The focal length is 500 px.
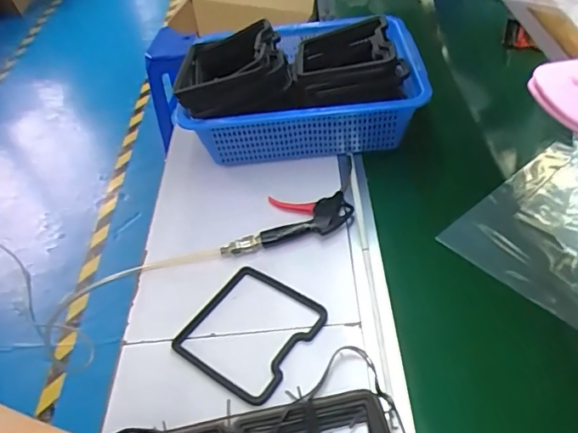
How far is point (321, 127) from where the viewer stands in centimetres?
77.4

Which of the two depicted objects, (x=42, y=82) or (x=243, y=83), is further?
(x=42, y=82)

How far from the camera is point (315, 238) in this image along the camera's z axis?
708 millimetres

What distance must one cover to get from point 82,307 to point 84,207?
0.45 metres

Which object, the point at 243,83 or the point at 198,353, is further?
the point at 243,83

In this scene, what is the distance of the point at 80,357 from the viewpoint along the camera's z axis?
142.3cm

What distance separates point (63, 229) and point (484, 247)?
1474 millimetres

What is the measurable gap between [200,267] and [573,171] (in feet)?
1.90

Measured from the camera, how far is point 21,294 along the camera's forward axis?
154.5 cm

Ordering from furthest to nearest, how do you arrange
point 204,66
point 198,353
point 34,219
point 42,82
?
point 42,82 > point 34,219 > point 204,66 > point 198,353

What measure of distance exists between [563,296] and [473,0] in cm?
90.1

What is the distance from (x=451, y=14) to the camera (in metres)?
1.41

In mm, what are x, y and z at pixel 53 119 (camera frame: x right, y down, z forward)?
(-977, -405, 2115)

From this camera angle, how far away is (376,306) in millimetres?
636

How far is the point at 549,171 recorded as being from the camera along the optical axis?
30.26 inches

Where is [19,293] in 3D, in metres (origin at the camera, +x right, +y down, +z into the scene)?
(-0.817, 0.234, 1.547)

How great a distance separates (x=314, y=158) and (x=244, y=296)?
0.29m

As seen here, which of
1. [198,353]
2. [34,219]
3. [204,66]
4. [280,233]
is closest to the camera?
[198,353]

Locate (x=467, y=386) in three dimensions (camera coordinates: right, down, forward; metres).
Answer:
(0.262, 0.250, 0.733)

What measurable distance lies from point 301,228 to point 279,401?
0.811 feet

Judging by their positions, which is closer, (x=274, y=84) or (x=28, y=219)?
(x=274, y=84)

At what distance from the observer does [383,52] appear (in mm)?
727

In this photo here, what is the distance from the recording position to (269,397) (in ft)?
1.81
